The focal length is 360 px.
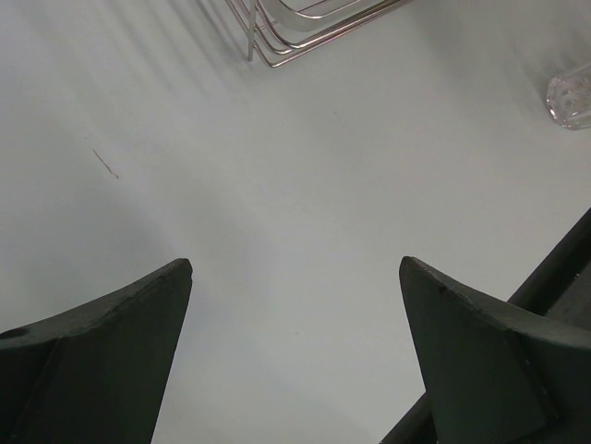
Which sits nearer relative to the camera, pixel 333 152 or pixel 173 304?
pixel 173 304

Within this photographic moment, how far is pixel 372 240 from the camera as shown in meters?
0.315

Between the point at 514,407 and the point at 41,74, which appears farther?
the point at 41,74

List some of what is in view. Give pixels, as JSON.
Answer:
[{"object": "glass", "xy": [573, 101]}]

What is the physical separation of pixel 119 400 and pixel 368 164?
0.268 meters

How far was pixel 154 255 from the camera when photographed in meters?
0.261

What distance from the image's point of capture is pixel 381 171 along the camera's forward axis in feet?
1.055

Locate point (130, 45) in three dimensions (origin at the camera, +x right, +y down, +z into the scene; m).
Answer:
(-0.123, -0.131, 0.262)

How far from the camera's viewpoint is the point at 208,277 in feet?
0.892

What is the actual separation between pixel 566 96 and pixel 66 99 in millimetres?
480

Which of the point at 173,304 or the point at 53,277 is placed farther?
the point at 53,277

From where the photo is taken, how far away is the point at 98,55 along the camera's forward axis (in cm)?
25.5

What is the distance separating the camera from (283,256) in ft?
0.954

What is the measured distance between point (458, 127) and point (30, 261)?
1.222 ft

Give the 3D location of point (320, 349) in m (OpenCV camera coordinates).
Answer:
(0.018, 0.102, 0.297)

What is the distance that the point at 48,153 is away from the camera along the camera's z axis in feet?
0.798

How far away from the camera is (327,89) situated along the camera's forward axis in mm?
308

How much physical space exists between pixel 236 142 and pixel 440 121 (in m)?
0.197
